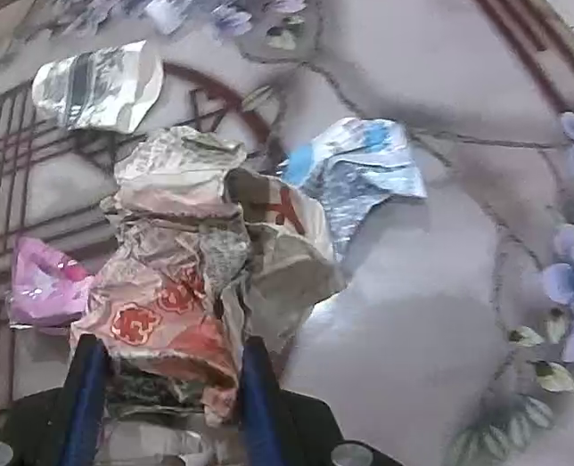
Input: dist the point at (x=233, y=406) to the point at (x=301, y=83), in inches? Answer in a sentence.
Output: The vector from the point at (x=233, y=406) to the point at (x=301, y=83) has a length of 11.9 in.
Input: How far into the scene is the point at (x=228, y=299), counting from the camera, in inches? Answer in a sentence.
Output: The estimated depth of the point at (x=228, y=299) from the camera is 4.8 in.
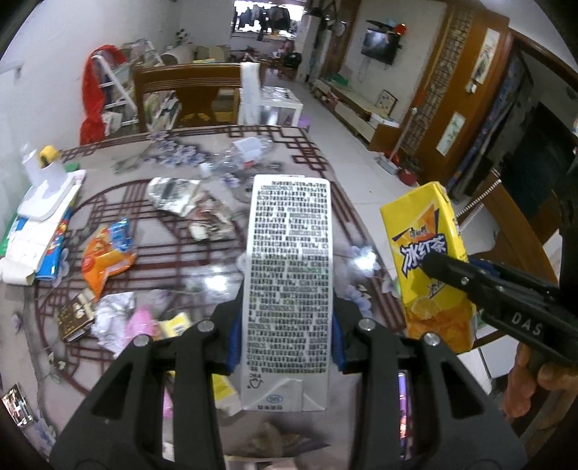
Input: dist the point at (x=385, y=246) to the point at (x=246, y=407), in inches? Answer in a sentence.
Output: The vector from the point at (x=385, y=246) to the point at (x=246, y=407) has a length of 61.5 in.
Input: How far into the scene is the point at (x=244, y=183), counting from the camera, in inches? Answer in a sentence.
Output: The estimated depth of the point at (x=244, y=183) from the camera is 17.7 in.
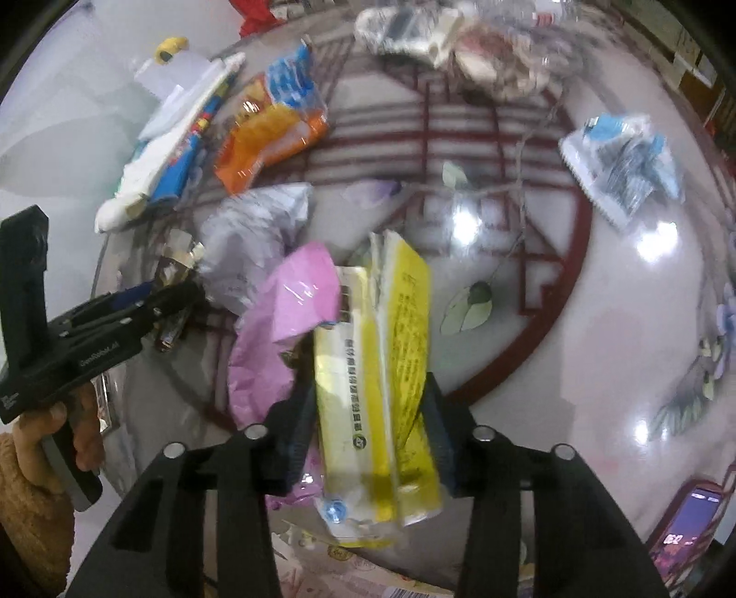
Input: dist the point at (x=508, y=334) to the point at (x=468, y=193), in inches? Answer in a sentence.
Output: The vector from the point at (x=508, y=334) to the point at (x=468, y=193) has a length of 3.2 in.
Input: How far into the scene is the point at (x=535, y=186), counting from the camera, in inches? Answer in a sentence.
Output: The estimated depth of the point at (x=535, y=186) from the camera is 5.3 in.
